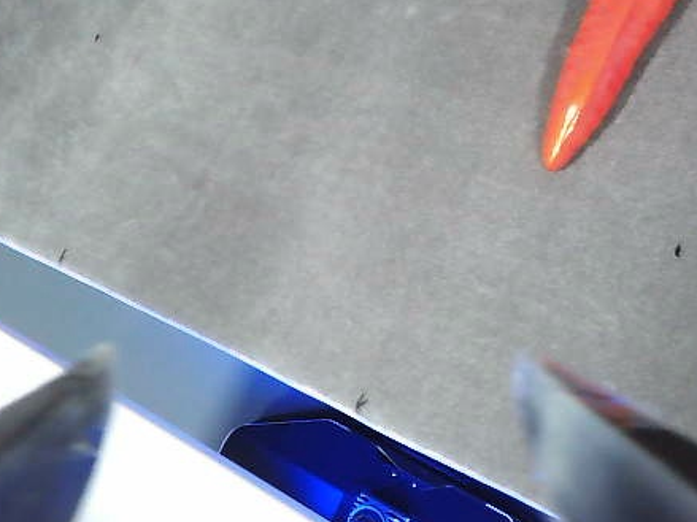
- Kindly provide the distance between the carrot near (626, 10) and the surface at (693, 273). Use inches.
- about 4.9 inches
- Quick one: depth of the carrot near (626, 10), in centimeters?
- about 33.3 centimeters
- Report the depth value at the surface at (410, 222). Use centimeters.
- about 37.5 centimeters
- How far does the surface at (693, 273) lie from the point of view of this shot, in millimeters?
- about 324 millimeters
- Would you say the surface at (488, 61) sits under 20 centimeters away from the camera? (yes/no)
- no
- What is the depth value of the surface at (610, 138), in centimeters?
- about 35.1 centimeters
